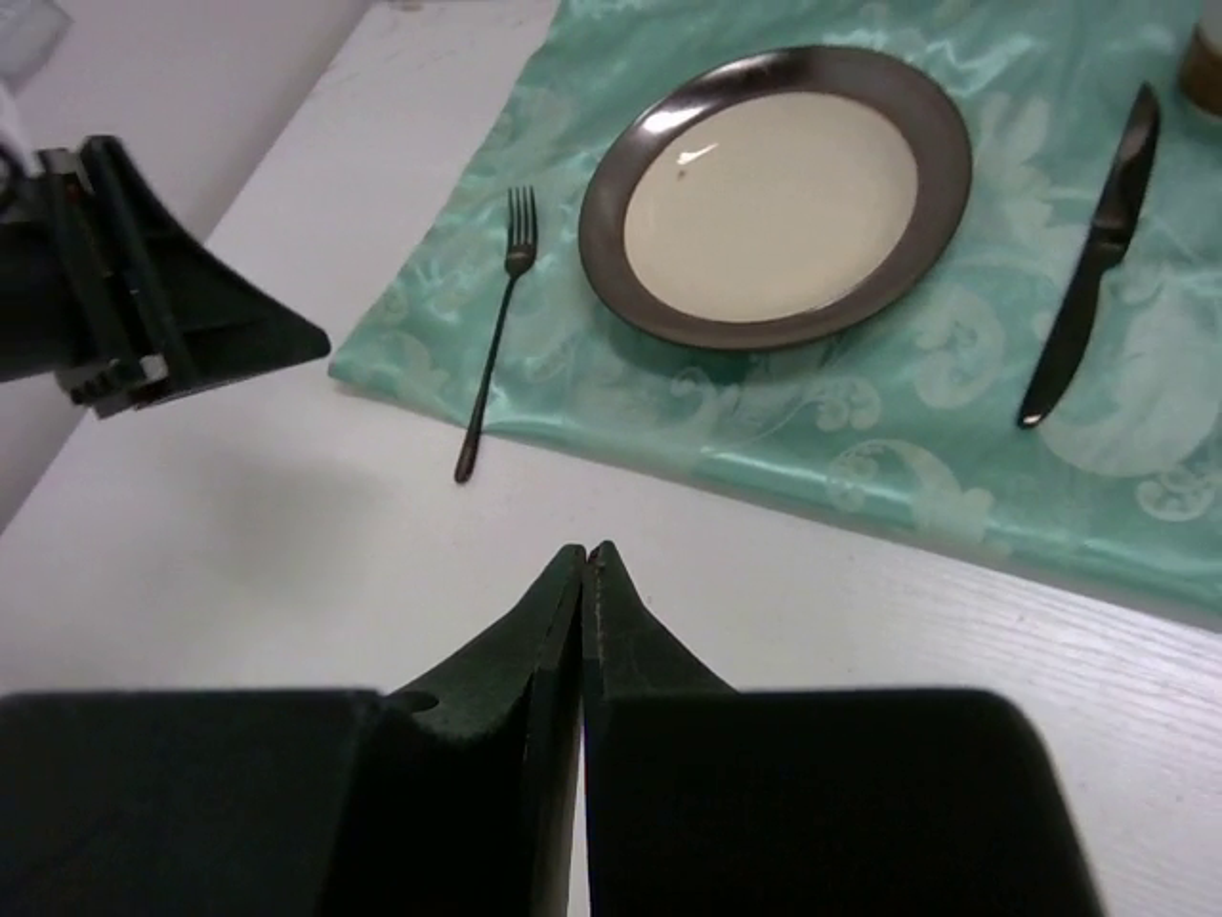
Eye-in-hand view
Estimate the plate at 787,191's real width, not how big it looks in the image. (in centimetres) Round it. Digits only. 22
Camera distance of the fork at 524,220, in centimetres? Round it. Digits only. 52
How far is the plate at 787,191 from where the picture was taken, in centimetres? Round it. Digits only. 45
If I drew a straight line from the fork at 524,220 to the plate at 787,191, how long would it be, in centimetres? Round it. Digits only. 18
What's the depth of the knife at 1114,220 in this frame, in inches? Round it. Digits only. 15
